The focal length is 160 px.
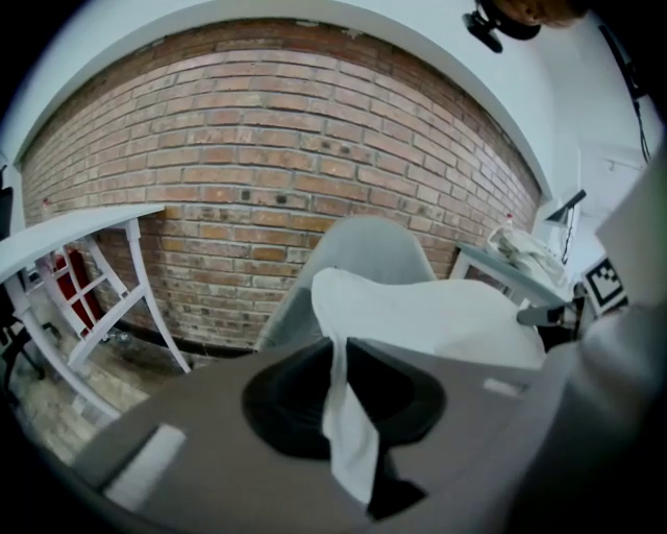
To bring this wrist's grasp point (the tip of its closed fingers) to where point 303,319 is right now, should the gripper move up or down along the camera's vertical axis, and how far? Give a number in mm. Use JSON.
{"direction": "down", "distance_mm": 56}

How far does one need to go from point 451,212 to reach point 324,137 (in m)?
0.584

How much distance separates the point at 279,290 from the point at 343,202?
38.0 cm

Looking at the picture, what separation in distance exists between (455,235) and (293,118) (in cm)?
79.0

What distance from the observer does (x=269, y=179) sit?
0.403 metres

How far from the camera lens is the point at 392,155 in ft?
1.441

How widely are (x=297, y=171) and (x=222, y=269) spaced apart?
0.409 m

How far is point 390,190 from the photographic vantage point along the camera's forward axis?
1.598 ft

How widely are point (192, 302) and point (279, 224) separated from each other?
1.646 ft

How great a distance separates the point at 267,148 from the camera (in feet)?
1.197

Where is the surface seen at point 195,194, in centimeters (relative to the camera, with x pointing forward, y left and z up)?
(36.2, 42.8, 20.8)

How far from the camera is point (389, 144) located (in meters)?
0.422

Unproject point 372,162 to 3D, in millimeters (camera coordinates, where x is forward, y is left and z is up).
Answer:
(438, -116, 316)

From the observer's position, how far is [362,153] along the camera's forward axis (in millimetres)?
422

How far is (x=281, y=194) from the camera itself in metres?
0.428

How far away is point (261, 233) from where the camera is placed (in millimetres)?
460

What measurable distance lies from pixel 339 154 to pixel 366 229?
0.842ft

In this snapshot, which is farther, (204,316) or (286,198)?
(204,316)

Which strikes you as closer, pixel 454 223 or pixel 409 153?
pixel 409 153

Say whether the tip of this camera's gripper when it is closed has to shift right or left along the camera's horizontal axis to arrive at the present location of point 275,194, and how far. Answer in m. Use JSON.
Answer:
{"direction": "left", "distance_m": 0.184}

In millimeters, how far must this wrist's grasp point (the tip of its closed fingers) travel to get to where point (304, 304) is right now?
183

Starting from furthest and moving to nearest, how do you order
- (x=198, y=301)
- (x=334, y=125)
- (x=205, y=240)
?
(x=198, y=301)
(x=205, y=240)
(x=334, y=125)

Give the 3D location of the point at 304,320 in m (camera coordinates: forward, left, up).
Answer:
(0.290, 0.060, -0.112)

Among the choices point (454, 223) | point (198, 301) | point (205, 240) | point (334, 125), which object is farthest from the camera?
point (454, 223)

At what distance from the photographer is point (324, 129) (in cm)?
37.3

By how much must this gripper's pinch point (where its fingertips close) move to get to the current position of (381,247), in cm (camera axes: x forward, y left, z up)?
(26.5, -10.5, 9.0)

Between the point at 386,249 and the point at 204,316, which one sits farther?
the point at 204,316
